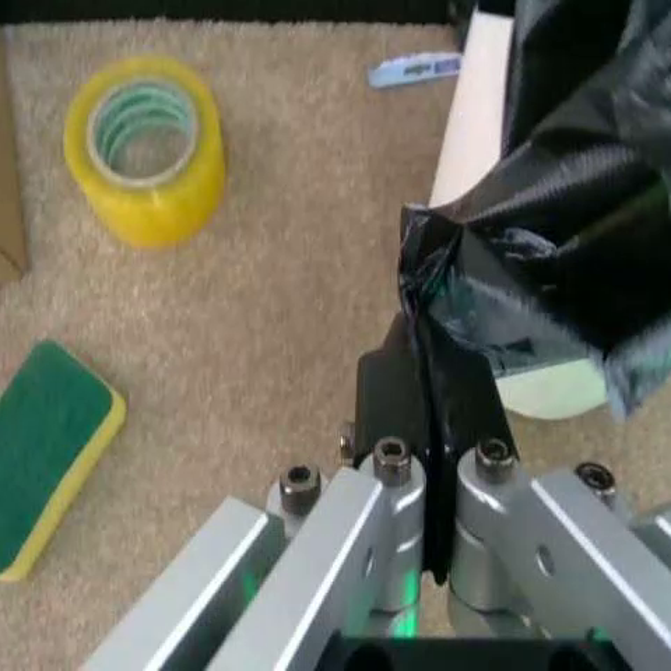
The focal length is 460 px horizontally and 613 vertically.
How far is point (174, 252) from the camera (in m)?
0.385
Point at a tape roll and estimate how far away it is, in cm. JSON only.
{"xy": [140, 94], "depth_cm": 38.4}
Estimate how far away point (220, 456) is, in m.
0.345
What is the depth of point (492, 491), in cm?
8.5
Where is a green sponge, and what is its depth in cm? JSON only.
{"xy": [9, 485], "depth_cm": 29.2}
